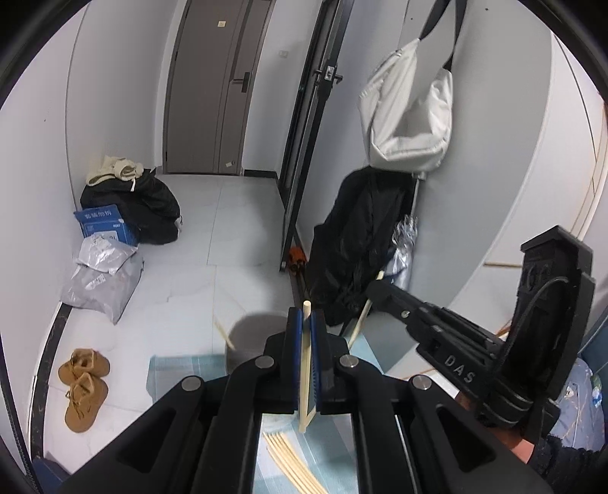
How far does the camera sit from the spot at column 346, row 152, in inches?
33 in
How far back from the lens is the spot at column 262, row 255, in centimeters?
133 cm
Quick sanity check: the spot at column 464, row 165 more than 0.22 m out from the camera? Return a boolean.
True
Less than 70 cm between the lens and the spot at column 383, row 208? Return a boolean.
True
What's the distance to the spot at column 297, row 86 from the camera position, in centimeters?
179 cm
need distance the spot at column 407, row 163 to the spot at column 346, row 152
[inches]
20 in
